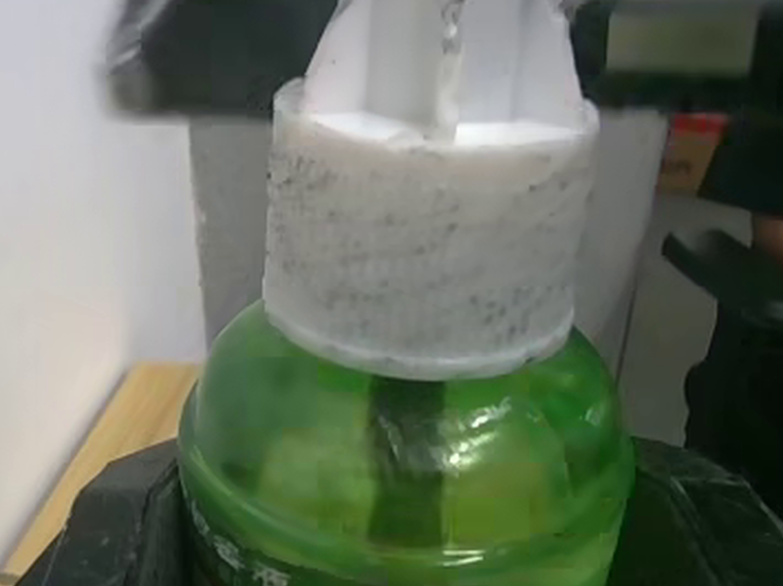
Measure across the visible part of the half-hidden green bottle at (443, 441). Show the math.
Actual size ≈ 3.9 cm
Endpoints: (185, 411), (632, 463)
Size in pixels = sqrt((632 - 185)^2 + (463 - 411)^2) = 450 px
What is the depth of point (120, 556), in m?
0.069
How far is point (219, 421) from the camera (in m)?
0.073
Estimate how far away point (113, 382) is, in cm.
57.2
